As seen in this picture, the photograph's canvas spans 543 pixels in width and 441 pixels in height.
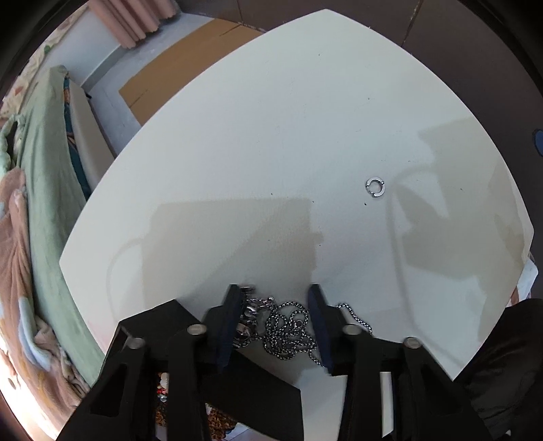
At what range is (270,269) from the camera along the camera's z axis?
0.128 meters

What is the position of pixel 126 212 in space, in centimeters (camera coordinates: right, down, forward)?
(-12.0, -1.9, 14.0)

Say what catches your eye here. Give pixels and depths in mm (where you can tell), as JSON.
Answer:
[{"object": "white table", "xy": [272, 136], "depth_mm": 131}, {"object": "black jewelry box", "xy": [251, 390], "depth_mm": 96}, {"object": "heaped silver chain necklace", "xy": [288, 331]}, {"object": "small silver ring", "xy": [374, 188]}]

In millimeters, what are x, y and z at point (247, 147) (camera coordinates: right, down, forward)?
(-18, -60, 132)

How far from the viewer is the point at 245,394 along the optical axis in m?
0.090

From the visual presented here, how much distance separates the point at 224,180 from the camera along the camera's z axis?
133mm

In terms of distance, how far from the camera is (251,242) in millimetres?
130

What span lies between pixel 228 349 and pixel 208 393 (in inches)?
1.15

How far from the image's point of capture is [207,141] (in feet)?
0.443

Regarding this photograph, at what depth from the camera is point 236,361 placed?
0.379 feet

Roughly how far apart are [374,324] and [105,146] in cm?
87.7

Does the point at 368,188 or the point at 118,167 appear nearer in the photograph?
the point at 368,188

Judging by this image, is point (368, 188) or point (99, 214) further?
point (99, 214)

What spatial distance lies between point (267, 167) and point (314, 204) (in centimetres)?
3.8

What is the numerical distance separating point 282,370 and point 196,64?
3.415 ft

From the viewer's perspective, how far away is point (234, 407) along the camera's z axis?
76 mm

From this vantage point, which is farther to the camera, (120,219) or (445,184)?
(120,219)

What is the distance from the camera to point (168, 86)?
25.27 inches
